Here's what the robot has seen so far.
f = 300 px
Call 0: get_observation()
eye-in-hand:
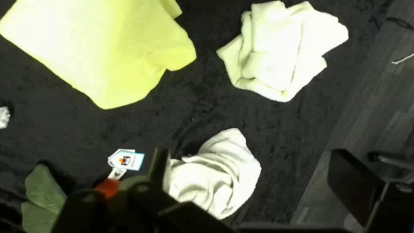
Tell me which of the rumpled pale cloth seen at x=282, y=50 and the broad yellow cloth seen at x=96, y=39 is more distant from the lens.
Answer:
the rumpled pale cloth
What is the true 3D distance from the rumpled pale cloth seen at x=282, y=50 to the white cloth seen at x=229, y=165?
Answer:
about 18.7 centimeters
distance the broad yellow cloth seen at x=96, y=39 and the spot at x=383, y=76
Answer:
about 171.4 centimeters
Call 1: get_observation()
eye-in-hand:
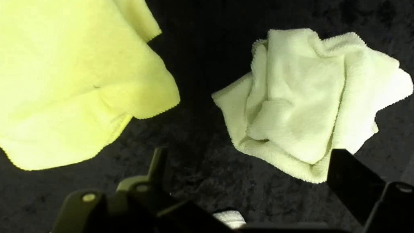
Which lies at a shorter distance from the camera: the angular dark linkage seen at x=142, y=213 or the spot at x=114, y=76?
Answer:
the angular dark linkage seen at x=142, y=213
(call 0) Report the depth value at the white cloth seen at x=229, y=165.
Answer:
about 46.5 centimeters
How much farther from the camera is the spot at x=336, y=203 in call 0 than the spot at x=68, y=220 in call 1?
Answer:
193.3 centimeters
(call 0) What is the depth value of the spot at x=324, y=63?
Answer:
about 43.7 centimeters
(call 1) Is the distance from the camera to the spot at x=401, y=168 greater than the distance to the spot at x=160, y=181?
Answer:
yes
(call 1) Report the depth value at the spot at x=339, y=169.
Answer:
about 15.1 centimeters
